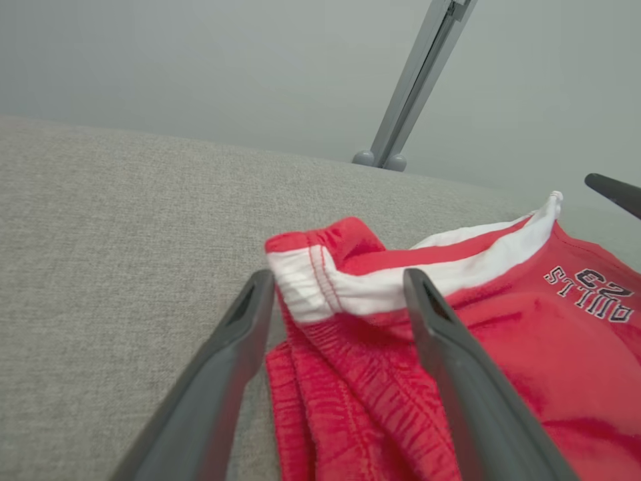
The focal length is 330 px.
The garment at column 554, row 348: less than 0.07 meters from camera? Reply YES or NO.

NO

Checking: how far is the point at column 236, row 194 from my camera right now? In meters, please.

0.22

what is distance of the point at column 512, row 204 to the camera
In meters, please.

0.35

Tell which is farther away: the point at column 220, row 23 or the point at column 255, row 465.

point at column 220, row 23

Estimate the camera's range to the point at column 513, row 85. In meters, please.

0.56

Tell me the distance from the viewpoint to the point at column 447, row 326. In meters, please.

0.08

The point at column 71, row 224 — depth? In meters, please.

0.17

